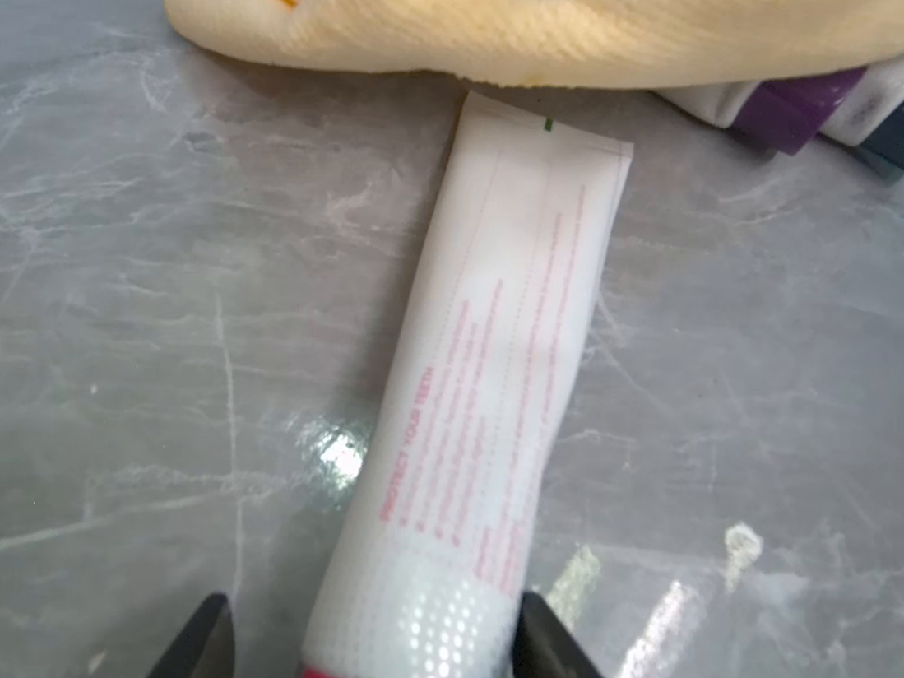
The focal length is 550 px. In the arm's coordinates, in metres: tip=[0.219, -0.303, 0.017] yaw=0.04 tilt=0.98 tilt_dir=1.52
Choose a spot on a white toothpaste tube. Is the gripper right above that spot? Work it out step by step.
White toothpaste tube: pixel (418, 601)
Where the gripper would land: (377, 623)
Error right in the image ≈ 0.004 m
Error up in the image ≈ 0.003 m
Image right, in the arm's axes = (cos(yaw), sin(yaw)) = (cos(0.04), sin(0.04)) = (0.999, 0.040)
Image up, in the arm's axes = (-sin(yaw), cos(yaw)) = (-0.040, 0.999)
Move = error right * image right + error up * image up = 0.004 * (0.999, 0.040) + 0.003 * (-0.040, 0.999) = (0.004, 0.003) m
Target = tip + move = (0.219, -0.303) + (0.004, 0.003) = (0.223, -0.300) m
Length of the move = sqrt(0.004^2 + 0.003^2) = 0.005 m
Lined up (within 0.02 m)? 0.005 < 0.02, so yes
